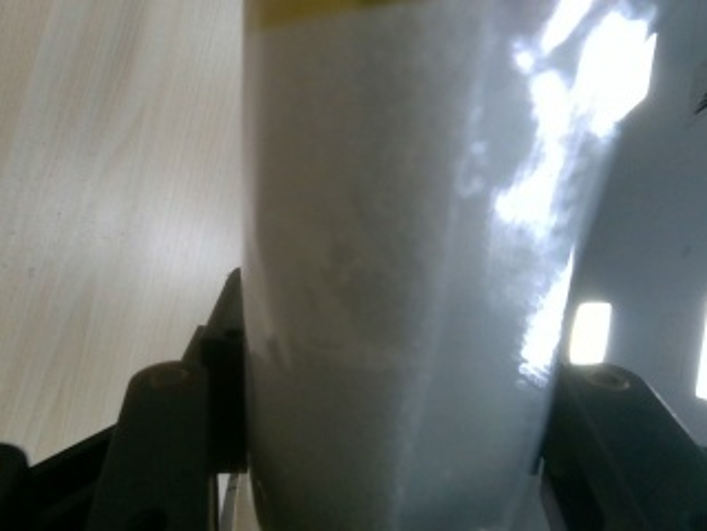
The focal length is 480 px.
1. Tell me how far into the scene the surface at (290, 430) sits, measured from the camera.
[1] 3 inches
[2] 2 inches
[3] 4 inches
1
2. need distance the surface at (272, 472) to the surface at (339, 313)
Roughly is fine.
1 inch
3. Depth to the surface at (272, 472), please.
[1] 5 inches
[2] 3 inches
2
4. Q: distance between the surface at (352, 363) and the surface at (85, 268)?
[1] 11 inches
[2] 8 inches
2
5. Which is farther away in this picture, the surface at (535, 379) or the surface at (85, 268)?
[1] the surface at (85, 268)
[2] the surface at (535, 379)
1
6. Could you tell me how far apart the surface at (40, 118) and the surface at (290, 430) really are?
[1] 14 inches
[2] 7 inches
2
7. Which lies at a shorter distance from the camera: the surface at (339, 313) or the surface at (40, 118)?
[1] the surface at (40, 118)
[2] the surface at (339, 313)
2
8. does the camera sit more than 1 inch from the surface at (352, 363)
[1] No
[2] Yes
2
